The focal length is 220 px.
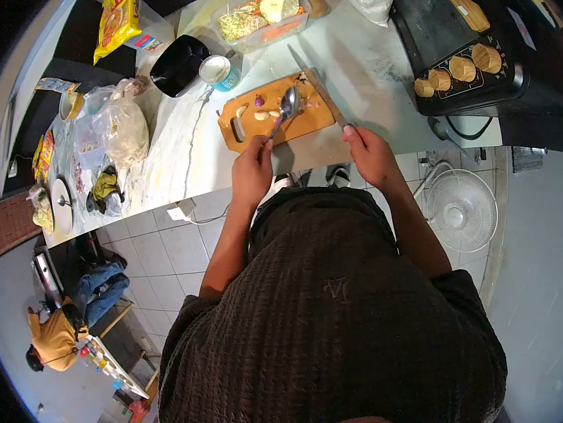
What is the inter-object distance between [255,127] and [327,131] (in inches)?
6.06

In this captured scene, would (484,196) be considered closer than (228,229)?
No

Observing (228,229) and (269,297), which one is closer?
(269,297)

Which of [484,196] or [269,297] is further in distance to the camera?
[484,196]

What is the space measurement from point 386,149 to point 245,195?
0.24 m

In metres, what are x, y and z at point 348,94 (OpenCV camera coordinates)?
(0.140, -0.255, 0.404)

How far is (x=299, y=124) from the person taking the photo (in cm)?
42.5

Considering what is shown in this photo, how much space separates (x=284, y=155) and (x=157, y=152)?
0.34m

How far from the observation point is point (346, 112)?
0.41 metres

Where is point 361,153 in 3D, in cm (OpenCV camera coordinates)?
(12.5, -9.3, 31.5)

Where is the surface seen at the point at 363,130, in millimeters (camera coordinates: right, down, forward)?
(136, -137, 327)

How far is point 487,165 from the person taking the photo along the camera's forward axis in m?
1.05

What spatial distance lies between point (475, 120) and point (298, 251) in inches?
23.00

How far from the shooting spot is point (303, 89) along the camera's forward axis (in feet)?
1.31

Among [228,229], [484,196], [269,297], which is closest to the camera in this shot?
[269,297]

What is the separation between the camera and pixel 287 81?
0.40 meters

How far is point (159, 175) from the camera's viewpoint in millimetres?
502

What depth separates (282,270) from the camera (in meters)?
0.24

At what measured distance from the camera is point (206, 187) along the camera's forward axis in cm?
49.7

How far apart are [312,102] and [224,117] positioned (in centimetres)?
19.2

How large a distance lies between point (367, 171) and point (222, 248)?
272 mm

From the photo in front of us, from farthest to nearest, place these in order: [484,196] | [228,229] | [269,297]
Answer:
[484,196] → [228,229] → [269,297]

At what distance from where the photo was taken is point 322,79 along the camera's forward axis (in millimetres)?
403
